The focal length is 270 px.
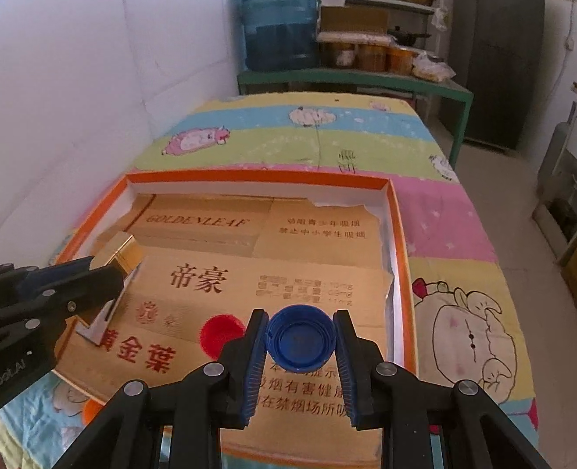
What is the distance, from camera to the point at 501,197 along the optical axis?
1.12 m

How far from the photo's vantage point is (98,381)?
13.9 centimetres

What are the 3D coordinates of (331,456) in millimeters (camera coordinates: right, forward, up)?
(22, 109, -120)

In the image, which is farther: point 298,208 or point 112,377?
point 298,208

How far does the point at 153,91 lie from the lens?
42.6 cm

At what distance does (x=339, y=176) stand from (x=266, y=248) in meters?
0.10

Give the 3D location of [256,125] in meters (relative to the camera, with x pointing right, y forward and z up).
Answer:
(-0.057, 0.439, 0.188)

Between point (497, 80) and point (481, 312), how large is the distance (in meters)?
1.95

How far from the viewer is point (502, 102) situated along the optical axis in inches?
49.93

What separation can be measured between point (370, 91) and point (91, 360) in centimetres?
167.2

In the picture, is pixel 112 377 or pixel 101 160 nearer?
pixel 112 377

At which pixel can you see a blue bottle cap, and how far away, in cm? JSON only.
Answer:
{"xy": [300, 338], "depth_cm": 11.3}

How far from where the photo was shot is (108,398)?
0.13 metres

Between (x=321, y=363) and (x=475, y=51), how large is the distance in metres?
1.96

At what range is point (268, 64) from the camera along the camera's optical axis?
79.2 cm

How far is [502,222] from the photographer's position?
98.0 cm

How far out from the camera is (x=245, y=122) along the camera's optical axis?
45.2cm

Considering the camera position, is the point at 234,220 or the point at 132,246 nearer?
the point at 132,246
